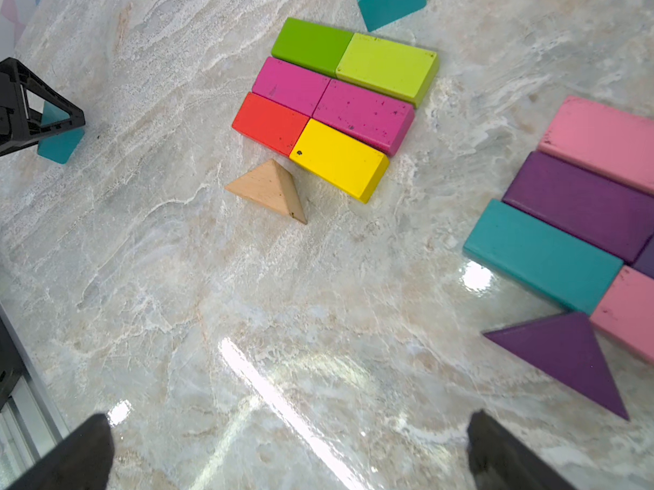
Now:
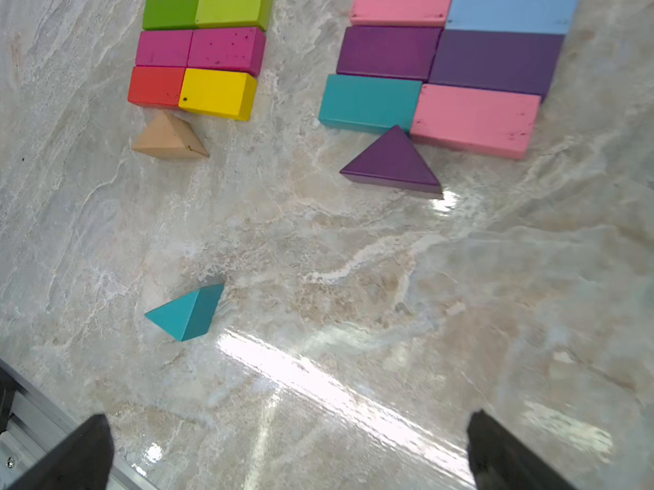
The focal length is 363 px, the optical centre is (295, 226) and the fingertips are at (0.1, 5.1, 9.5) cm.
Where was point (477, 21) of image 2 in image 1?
out of view
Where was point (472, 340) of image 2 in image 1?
out of view
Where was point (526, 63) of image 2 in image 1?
out of view
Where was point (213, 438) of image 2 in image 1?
out of view
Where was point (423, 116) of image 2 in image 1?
[614, 307]
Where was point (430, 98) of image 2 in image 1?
[631, 288]
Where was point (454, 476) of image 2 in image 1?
out of view
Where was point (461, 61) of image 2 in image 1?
out of view
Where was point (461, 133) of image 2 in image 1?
out of view
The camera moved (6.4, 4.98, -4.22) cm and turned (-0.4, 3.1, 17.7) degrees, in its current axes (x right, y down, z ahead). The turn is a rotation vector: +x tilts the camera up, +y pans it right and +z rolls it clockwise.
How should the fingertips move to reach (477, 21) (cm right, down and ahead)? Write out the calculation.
Match in image 1: out of view, so can't triangulate
Depth by eye: about 20.8 cm
Right of the camera: about 10.5 cm
Down from the camera: about -11.0 cm
Offset = (right, down, depth) - fingertips = (10.5, -11.0, 20.8) - (0.1, 5.1, 9.5) = (10.4, -16.1, 11.3) cm
Between the fingers? no
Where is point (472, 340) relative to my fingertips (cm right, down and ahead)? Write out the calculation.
Match in image 1: out of view, so can't triangulate
Depth by eye: about 21.0 cm
Right of the camera: about 10.3 cm
Down from the camera: about 6.2 cm
Offset = (right, down, depth) - fingertips = (10.3, 6.2, 21.0) - (0.1, 5.1, 9.5) = (10.2, 1.1, 11.5) cm
Between the fingers? no
